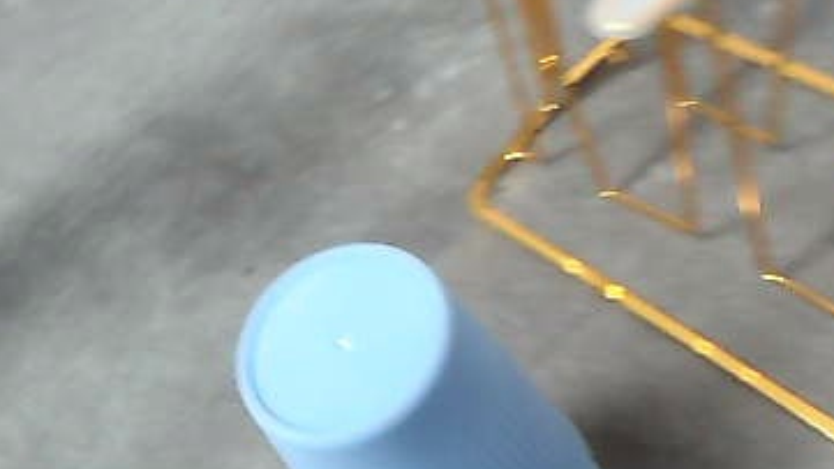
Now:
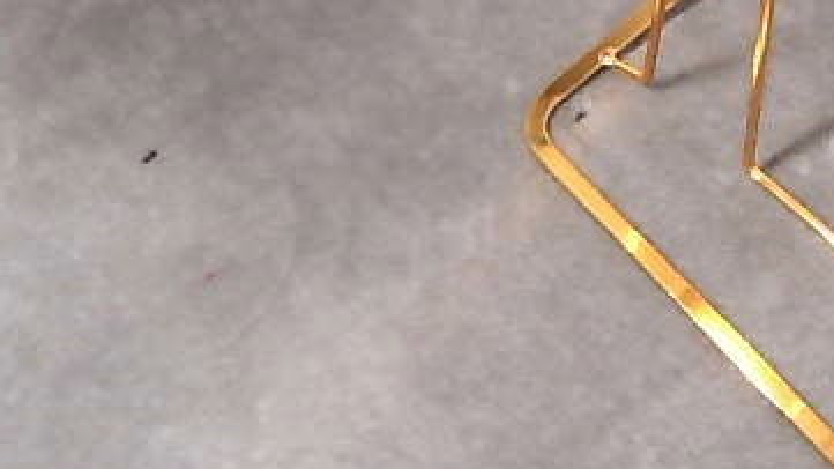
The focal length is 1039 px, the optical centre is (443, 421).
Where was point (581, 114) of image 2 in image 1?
[504, 187]
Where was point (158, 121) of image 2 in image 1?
[251, 250]
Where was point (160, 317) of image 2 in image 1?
hidden
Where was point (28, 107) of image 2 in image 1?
[173, 260]
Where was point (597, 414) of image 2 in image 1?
[538, 349]
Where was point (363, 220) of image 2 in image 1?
hidden
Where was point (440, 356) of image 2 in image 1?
hidden
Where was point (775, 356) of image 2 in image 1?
[641, 293]
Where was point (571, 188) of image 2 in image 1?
[504, 228]
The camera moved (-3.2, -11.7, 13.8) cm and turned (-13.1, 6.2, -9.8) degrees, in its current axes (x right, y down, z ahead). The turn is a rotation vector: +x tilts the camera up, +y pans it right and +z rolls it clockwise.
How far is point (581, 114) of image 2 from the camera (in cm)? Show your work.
Match in image 1: (504, 187)
Lens distortion: small
With the camera's turn undone = (504, 187) rotated by (13.1, -6.2, 9.8) degrees = (455, -74)
Parallax in y = -74 − 114 = -188 px
Pixels from centre = -74 − 421 = -495 px
Depth = (focal length × move down − pixels from centre × move ahead) ÷ parallax = (1039 × (-11.7) − (-495) × 13.8) ÷ (-188) = (-12156.3 − (-6831)) ÷ (-188) = -5325.3 ÷ (-188) = 28.3 cm
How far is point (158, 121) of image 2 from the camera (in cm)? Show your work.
Match in image 1: (251, 250)
Lens distortion: small
With the camera's turn undone = (251, 250) rotated by (13.1, -6.2, 9.8) degrees = (171, -60)
Parallax in y = -60 − 121 = -181 px
Pixels from centre = -60 − 421 = -481 px
Depth = (focal length × move down − pixels from centre × move ahead) ÷ parallax = (1039 × (-11.7) − (-481) × 13.8) ÷ (-181) = (-12156.3 − (-6637.8)) ÷ (-181) = -5518.5 ÷ (-181) = 30.5 cm
